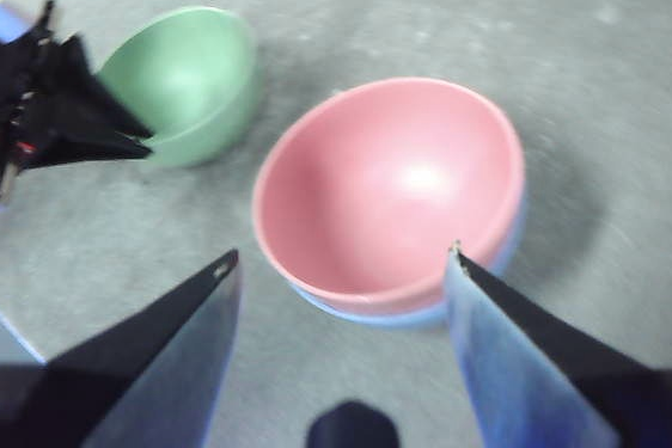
How far should the hand move laterally to line up with the green bowl @ (185,84)?
1: left: 14.9 cm 2: right: 14.9 cm
=> 1
Check whether the end effector's approach axis comes within 4 cm of the red bowl @ (395,185).
1: No 2: Yes
=> 1
How far does the arm still need to advance before the fingertips are even with the green bowl @ (185,84)?
1: 82.2 cm 2: 119.6 cm 3: 56.5 cm 4: 38.9 cm
=> 4
How far is it, along the gripper's heading, from the fingertips to the red bowl @ (395,185)?
1: 22.3 cm 2: 34.3 cm
=> 1
